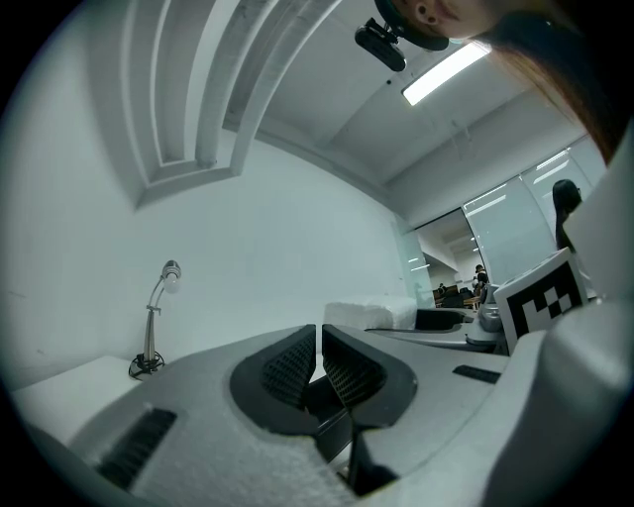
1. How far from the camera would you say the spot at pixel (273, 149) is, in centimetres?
That's 120.8cm.
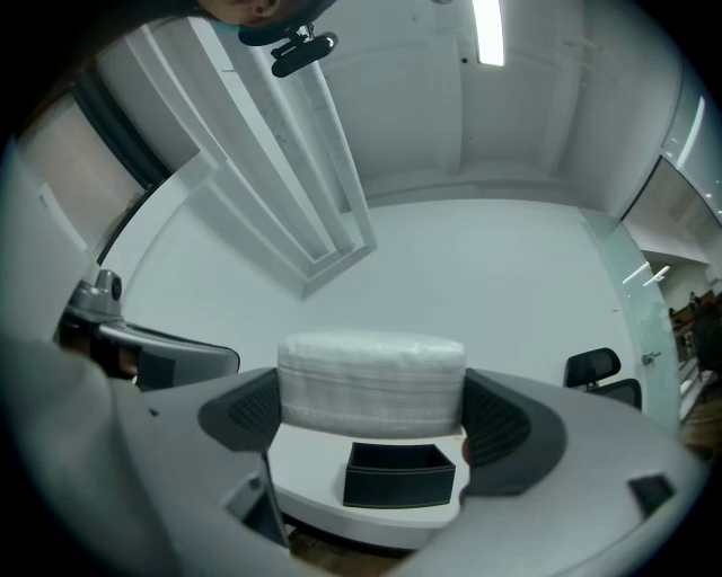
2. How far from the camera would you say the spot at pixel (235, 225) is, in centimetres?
That's 72.5cm.
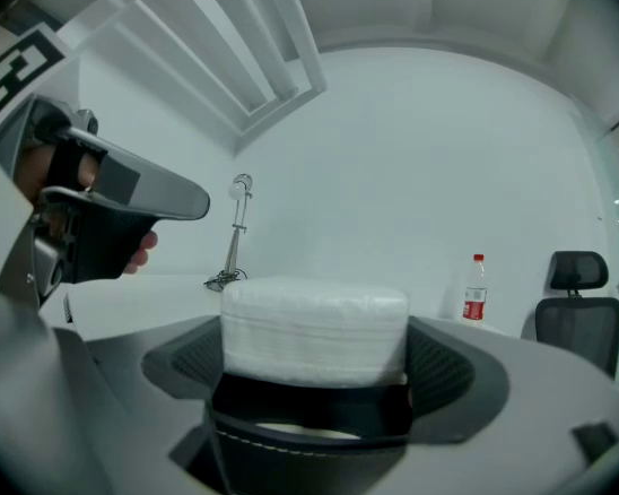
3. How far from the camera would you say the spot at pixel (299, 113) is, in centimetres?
That's 79.8cm.
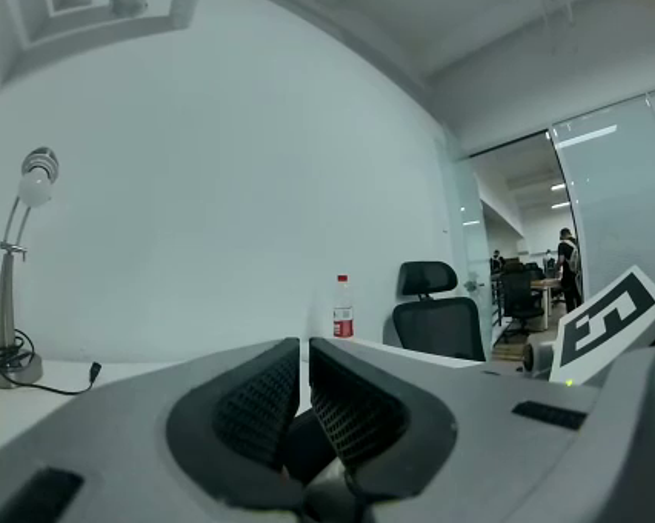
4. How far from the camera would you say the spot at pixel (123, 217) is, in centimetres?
That's 45.4cm.
